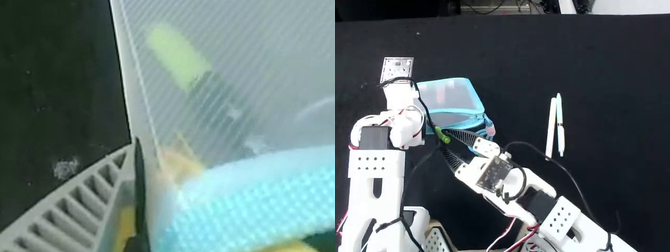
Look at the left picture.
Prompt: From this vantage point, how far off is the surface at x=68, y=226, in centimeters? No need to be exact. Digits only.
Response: 11

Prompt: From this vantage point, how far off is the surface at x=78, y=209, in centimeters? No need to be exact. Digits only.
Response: 11

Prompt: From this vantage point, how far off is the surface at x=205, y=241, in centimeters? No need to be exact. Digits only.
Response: 10

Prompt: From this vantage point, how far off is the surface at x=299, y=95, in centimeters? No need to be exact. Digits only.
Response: 19

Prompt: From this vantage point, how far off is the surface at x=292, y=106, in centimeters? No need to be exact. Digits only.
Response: 19

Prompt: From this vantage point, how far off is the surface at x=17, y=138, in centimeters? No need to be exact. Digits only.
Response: 24

